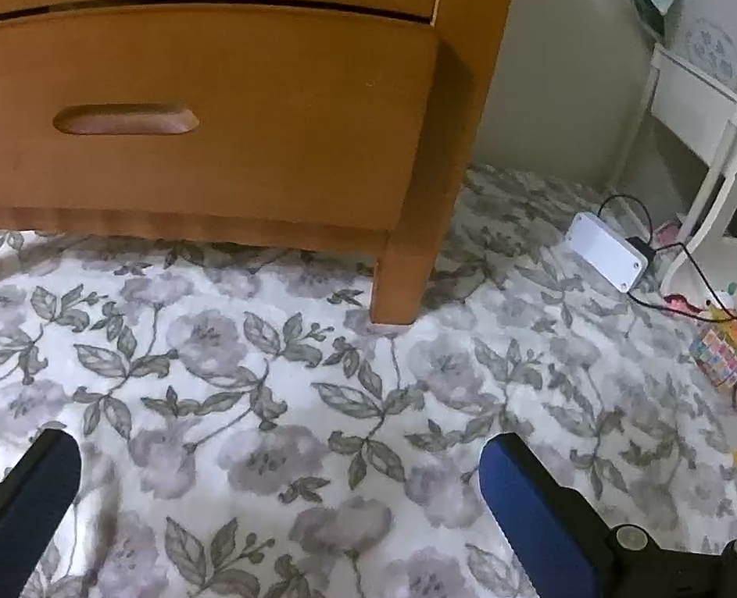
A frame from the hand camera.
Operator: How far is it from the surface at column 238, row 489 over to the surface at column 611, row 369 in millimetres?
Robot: 389 mm
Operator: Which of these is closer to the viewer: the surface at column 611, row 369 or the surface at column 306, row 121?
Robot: the surface at column 306, row 121
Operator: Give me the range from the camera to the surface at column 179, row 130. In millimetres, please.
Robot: 275 mm
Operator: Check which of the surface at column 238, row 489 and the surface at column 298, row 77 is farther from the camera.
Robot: the surface at column 238, row 489
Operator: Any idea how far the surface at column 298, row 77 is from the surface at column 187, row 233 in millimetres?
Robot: 163 mm
